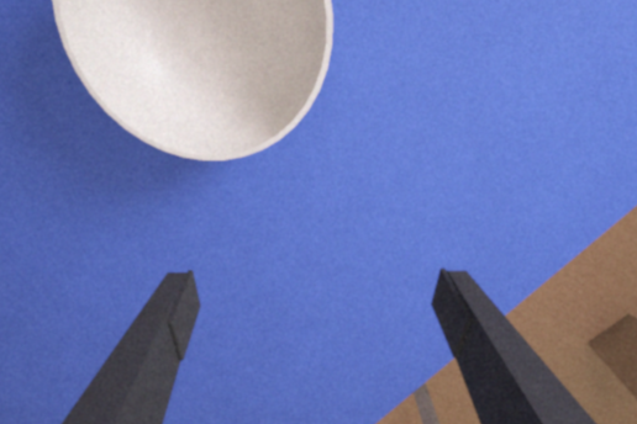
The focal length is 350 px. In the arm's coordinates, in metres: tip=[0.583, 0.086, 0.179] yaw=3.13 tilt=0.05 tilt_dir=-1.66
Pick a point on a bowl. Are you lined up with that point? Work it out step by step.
Bowl: at (193, 11)
Where the gripper would land: (306, 127)
Error right in the image ~ -0.070 m
Error up in the image ~ 0.074 m
Image right, in the arm's axes = (cos(yaw), sin(yaw)) = (cos(3.13), sin(3.13)) = (-1.000, 0.012)
Image up, in the arm's axes = (-sin(yaw), cos(yaw)) = (-0.012, -1.000)
Move = error right * image right + error up * image up = -0.070 * (-1.000, 0.012) + 0.074 * (-0.012, -1.000) = (0.069, -0.075) m
New position = tip + move = (0.583, 0.086) + (0.069, -0.075) = (0.652, 0.011) m
Distance to move = sqrt(0.069**2 + (-0.075)**2) = 0.102 m
Lined up (within 0.02 m)? 0.102 >= 0.02, so no
